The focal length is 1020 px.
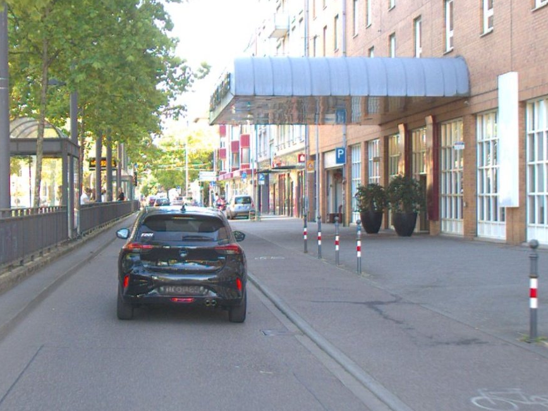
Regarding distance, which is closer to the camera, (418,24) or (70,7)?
(70,7)

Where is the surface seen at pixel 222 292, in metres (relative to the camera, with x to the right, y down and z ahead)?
(-0.64, 1.02, 12.51)

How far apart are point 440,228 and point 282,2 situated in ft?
137

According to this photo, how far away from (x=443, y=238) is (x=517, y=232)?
4.11 meters

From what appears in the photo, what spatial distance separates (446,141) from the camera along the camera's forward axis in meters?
36.3

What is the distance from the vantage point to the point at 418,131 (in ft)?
130

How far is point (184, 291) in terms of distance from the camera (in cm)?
1235

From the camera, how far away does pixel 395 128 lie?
42.2 m

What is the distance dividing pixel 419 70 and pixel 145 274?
21729 mm

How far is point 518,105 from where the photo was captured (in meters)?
28.5

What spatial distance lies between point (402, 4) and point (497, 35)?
438 inches

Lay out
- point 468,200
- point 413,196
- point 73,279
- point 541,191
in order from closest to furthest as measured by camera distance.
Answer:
point 73,279 < point 541,191 < point 468,200 < point 413,196

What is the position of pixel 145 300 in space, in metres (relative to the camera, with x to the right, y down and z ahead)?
(-1.56, 1.09, 12.27)

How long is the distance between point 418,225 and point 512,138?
11491 mm

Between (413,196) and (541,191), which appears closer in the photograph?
(541,191)

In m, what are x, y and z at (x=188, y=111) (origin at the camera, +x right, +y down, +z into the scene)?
(-3.19, -3.32, 37.77)

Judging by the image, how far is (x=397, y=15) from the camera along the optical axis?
41617 mm

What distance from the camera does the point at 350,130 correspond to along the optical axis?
5125 centimetres

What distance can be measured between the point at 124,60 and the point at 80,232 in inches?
281

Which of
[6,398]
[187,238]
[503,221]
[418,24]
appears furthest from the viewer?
[418,24]

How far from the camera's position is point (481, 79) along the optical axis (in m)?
31.5

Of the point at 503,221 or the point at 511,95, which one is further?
the point at 503,221

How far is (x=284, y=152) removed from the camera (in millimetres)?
75163
